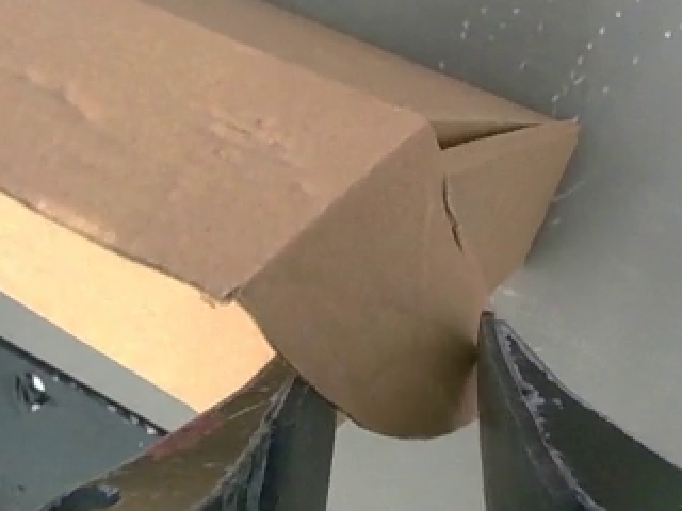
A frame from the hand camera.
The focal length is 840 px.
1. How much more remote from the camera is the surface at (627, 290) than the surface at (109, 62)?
Just about 16.0 centimeters.
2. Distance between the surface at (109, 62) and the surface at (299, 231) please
Best guess: 5.5 centimeters.
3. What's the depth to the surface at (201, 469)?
Maybe 8.6 centimeters.
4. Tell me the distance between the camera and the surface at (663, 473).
The camera is 8.2 centimeters from the surface at (663, 473).
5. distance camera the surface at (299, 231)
It's roughly 12.1 centimeters from the lens.
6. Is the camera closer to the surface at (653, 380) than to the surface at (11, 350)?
Yes
